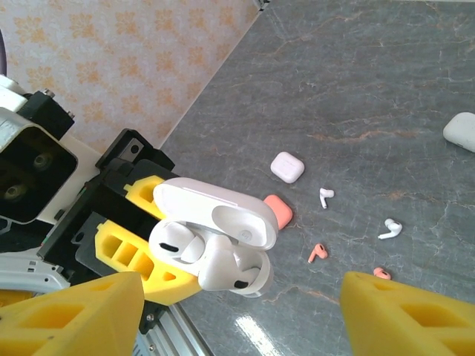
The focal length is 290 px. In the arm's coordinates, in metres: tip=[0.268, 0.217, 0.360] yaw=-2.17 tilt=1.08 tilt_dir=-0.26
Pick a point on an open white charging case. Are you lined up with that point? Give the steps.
Open white charging case: pixel (223, 215)
Spot straight below the gripper: (391, 326)
Gap right in the picture ≈ -0.018 m
Gap up in the picture ≈ 0.034 m
Picture right, in the arm's axes = (cos(yaw), sin(yaw)) = (cos(-2.17), sin(-2.17)) = (-0.564, -0.826)
Picture up, in the arm's axes = (-sin(yaw), cos(yaw)) = (0.826, -0.564)
Move = gap right * picture right + gap up * picture up = -0.018 * (-0.564, -0.826) + 0.034 * (0.826, -0.564) = (0.038, -0.004) m
New position = tip + move = (0.268, 0.217) + (0.038, -0.004) = (0.306, 0.213) m
Distance to move = sqrt(0.038^2 + (-0.004)^2) = 0.038 m
Lined up (within 0.02 m)? 0.038 >= 0.02, so no
